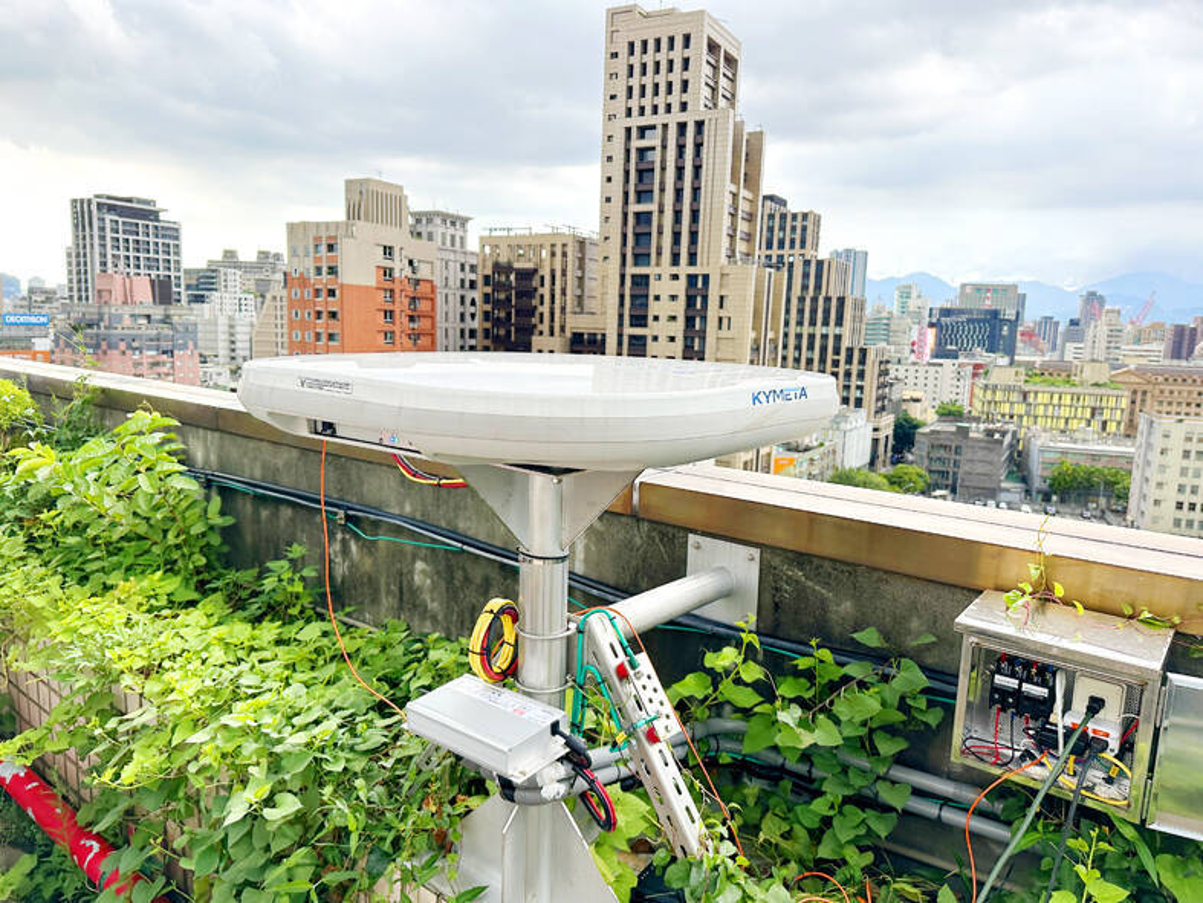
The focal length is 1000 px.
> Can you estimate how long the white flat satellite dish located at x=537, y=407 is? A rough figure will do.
The length of the white flat satellite dish located at x=537, y=407 is about 84 cm.
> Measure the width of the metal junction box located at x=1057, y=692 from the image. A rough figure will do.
The estimated width of the metal junction box located at x=1057, y=692 is 31 cm.
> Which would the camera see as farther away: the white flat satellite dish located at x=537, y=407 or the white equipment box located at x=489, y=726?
Between the white flat satellite dish located at x=537, y=407 and the white equipment box located at x=489, y=726, the one lying at greater depth is the white equipment box.
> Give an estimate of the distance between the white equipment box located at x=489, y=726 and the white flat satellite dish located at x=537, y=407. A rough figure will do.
The real-world distance between the white equipment box located at x=489, y=726 and the white flat satellite dish located at x=537, y=407 is approximately 55 cm.
